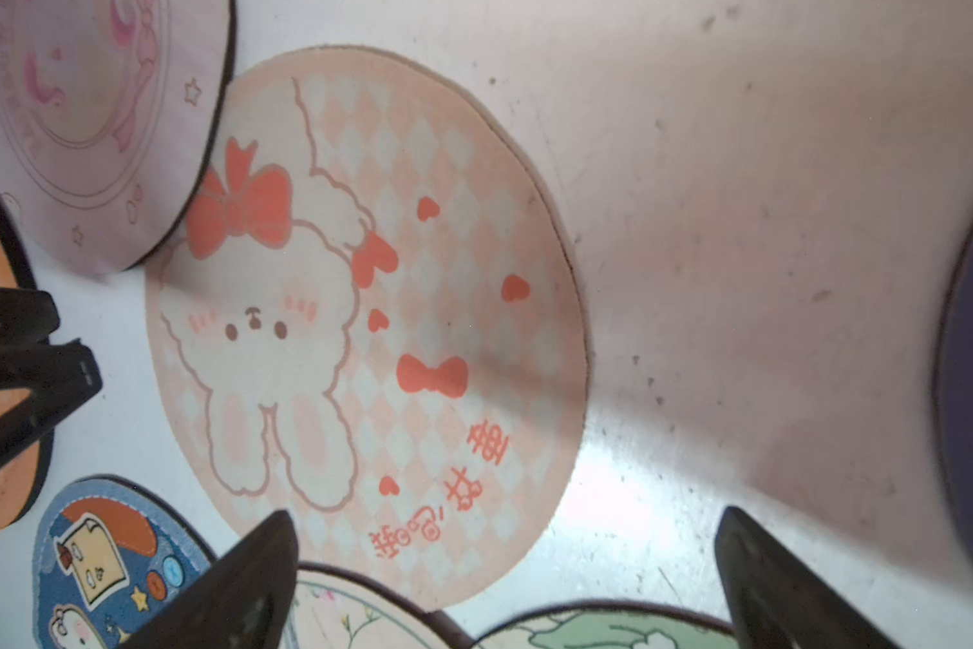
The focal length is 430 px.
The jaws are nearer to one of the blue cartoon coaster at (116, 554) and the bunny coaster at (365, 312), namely the bunny coaster.
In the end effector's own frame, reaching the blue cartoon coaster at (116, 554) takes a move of 7.7 inches to the left, 4.5 inches down and 2.7 inches forward.
